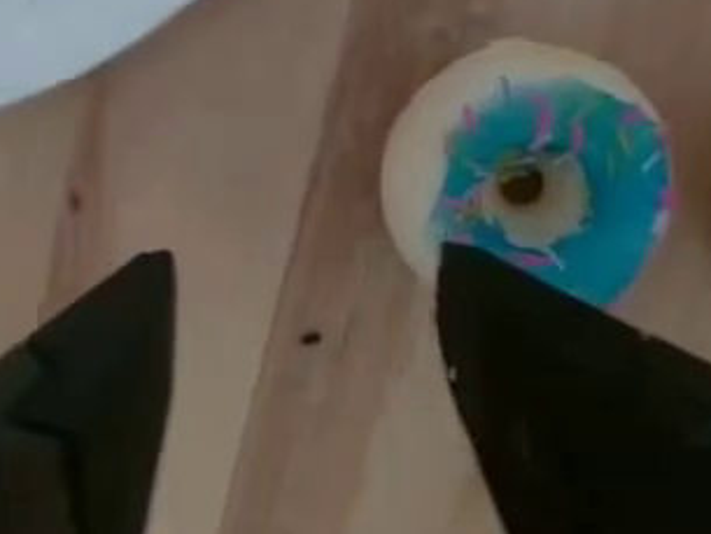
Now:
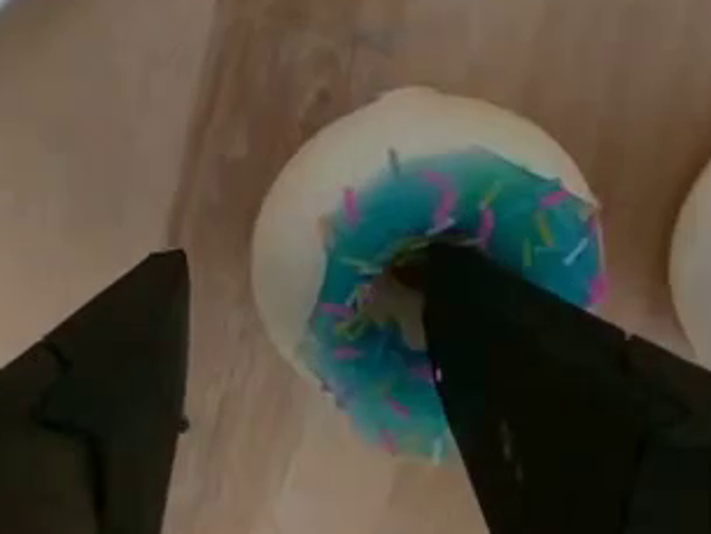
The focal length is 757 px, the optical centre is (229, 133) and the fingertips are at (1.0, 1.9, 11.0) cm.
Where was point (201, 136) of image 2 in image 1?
[340, 96]
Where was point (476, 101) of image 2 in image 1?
[568, 50]
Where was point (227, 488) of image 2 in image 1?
[353, 391]
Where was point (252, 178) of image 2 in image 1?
[380, 130]
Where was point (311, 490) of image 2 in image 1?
[419, 389]
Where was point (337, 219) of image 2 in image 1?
[457, 130]
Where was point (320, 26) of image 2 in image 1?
[436, 11]
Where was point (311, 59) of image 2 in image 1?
[428, 37]
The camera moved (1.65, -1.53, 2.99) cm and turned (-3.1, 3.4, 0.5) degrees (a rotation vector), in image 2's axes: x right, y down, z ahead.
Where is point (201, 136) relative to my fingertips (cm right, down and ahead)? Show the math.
Same point in image 1: (340, 96)
Lens distortion: small
With the camera's turn undone = (340, 96) rotated by (3.1, -3.4, -0.5) degrees = (294, 54)
Parallax in x = 294 - 201 = 93 px
Pixels from centre = 294 - 229 = 65 px
Depth = (focal length * move right - pixels from centre * move ahead) / parallax = (757 * 1.65 - 65 * 2.99) / 93 = (1249.05 - 194.35) / 93 = 1054.7 / 93 = 11.3 cm
Right of the camera = (x - centre x) * depth / focal length = (201 - 229) * 11.3 / 757 = -0.4 cm
Down from the camera = (y - centre y) * depth / focal length = (136 - 133) * 11.3 / 757 = 0.0 cm
Offset = (right, down, depth) - fingertips = (-0.4, 0.0, 11.3) - (1.0, 1.9, 11.0) = (-1.4, -1.9, 0.3) cm
Would the fingertips close on that exact spot? maybe
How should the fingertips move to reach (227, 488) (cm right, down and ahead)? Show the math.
Same point in image 1: (353, 391)
Lens distortion: small
With the camera's turn undone = (353, 391) rotated by (3.1, -3.4, -0.5) degrees = (308, 343)
Parallax in y = 343 - 488 = -145 px
Pixels from centre = 343 - 133 = 210 px
Depth = (focal length * move down - pixels from centre * move ahead) / parallax = (757 * (-1.53) - 210 * 2.99) / (-145) = (-1158.21 - 627.9) / (-145) = -1786.11 / (-145) = 12.3 cm
Right of the camera = (x - centre x) * depth / focal length = (227 - 229) * 12.3 / 757 = 0.0 cm
Down from the camera = (y - centre y) * depth / focal length = (488 - 133) * 12.3 / 757 = 5.8 cm
Offset = (right, down, depth) - fingertips = (0.0, 5.8, 12.3) - (1.0, 1.9, 11.0) = (-1.0, 3.9, 1.3) cm
Would the fingertips close on that exact spot? no
